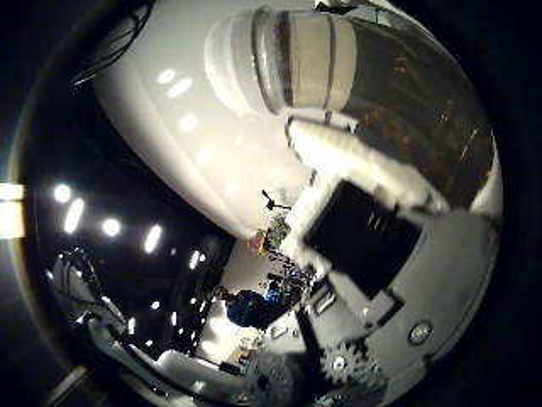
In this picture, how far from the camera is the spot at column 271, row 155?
From the lens, the spot at column 271, row 155 is about 0.9 metres away.
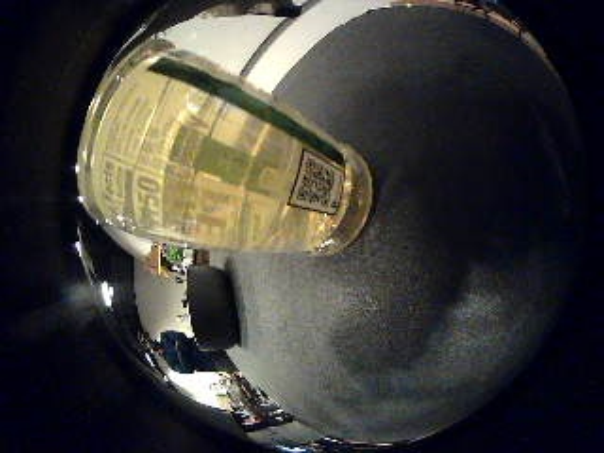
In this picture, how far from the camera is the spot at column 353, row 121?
From the lens, the spot at column 353, row 121 is about 0.1 metres away.
